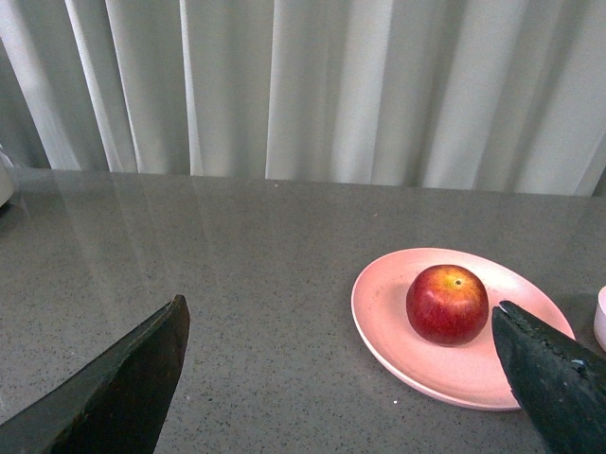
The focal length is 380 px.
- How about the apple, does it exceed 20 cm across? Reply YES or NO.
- NO
